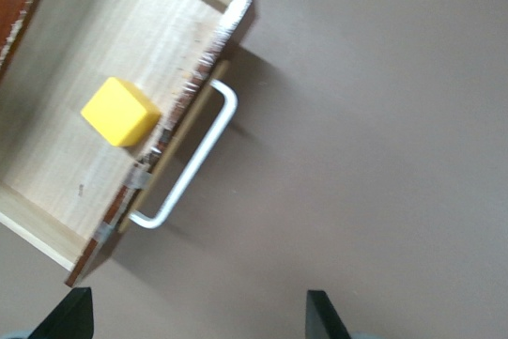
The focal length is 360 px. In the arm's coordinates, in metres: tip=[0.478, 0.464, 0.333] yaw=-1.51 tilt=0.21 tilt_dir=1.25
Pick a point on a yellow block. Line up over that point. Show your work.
Yellow block: at (118, 112)
Where the gripper would land: (264, 201)
Gap right in the image: about -0.124 m
Gap up in the image: about 0.106 m
Image right, in the arm's axes = (cos(yaw), sin(yaw)) = (cos(-1.51), sin(-1.51)) = (0.061, -0.998)
Image up, in the arm's axes = (-sin(yaw), cos(yaw)) = (0.998, 0.061)
Move = gap right * image right + gap up * image up = -0.124 * (0.061, -0.998) + 0.106 * (0.998, 0.061) = (0.098, 0.130) m
New position = tip + move = (0.478, 0.464) + (0.098, 0.130) = (0.576, 0.594) m
Distance to move = sqrt(0.098^2 + 0.130^2) = 0.163 m
Lined up before the move (within 0.02 m)? 0.163 >= 0.02, so no
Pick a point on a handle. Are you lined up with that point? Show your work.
Handle: at (199, 155)
Where the gripper would land: (264, 201)
Gap right in the image: about -0.052 m
Gap up in the image: about 0.063 m
Image right, in the arm's axes = (cos(yaw), sin(yaw)) = (cos(-1.51), sin(-1.51)) = (0.061, -0.998)
Image up, in the arm's axes = (-sin(yaw), cos(yaw)) = (0.998, 0.061)
Move = gap right * image right + gap up * image up = -0.052 * (0.061, -0.998) + 0.063 * (0.998, 0.061) = (0.060, 0.056) m
New position = tip + move = (0.478, 0.464) + (0.060, 0.056) = (0.538, 0.520) m
Distance to move = sqrt(0.060^2 + 0.056^2) = 0.082 m
Lined up (within 0.02 m)? 0.082 >= 0.02, so no
